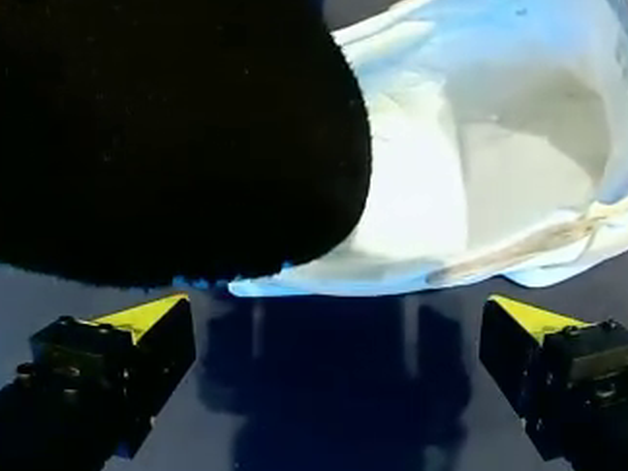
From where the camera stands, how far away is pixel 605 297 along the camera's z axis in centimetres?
19.2

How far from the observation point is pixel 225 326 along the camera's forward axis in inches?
8.11

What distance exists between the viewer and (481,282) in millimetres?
199

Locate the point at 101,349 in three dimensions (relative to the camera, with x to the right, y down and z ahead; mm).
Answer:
(-42, 25, 72)

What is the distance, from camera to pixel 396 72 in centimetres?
14.1

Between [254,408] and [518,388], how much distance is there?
0.465 feet

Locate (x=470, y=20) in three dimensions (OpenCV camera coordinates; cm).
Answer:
(5.1, -6.9, 11.2)

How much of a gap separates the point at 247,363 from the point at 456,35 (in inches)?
7.03

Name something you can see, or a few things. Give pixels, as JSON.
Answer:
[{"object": "shoe", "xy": [545, 134]}]

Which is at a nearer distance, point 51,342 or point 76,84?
point 76,84

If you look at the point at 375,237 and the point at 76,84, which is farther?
the point at 375,237

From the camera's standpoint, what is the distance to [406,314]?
7.90 inches

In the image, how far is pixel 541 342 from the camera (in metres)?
0.088

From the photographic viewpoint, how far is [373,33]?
122mm

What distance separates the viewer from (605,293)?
0.631ft

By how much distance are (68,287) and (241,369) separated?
11.4cm

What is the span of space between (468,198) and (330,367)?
0.350 feet

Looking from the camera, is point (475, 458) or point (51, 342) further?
point (475, 458)
